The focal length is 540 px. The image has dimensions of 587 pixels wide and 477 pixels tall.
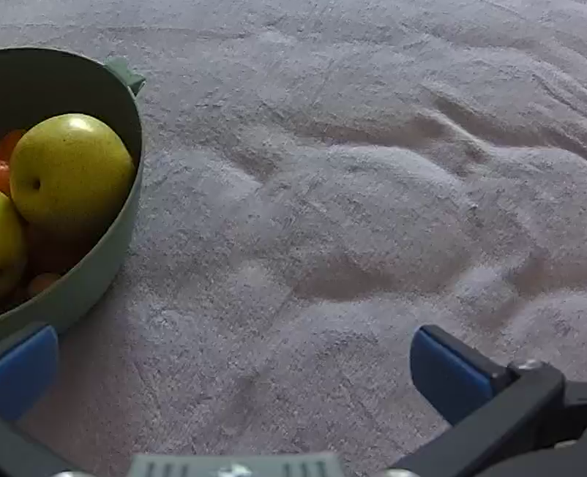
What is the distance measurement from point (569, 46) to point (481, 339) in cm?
31.0

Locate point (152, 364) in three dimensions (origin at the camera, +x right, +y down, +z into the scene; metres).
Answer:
(-0.068, 0.063, 0.258)

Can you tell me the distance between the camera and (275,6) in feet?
1.47

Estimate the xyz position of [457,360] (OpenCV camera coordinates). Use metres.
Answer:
(0.035, 0.026, 0.112)

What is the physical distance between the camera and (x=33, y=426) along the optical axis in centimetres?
23.3

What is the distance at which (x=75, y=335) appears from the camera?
0.867 feet

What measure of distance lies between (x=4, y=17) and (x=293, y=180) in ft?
1.16

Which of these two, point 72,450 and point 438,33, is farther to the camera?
point 438,33

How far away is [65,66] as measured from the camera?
0.29 m

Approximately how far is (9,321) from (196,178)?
6.36 inches

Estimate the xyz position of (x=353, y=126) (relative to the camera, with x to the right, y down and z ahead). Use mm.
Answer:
(41, -73, 357)

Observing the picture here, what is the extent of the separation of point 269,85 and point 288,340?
0.643ft

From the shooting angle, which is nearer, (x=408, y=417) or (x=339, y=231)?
(x=408, y=417)

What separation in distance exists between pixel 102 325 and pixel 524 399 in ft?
0.76

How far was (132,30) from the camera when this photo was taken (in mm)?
429

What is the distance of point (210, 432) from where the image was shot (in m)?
0.24

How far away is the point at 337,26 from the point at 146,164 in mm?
204

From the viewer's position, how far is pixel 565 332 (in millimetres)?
269

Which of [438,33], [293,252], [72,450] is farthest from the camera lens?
[438,33]

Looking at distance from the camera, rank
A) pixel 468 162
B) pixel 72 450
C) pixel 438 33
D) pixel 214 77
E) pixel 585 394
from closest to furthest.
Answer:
pixel 585 394
pixel 72 450
pixel 468 162
pixel 214 77
pixel 438 33

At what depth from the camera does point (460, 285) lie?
29.0 cm

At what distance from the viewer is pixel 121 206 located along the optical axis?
24.6 centimetres

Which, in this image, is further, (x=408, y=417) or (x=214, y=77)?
(x=214, y=77)
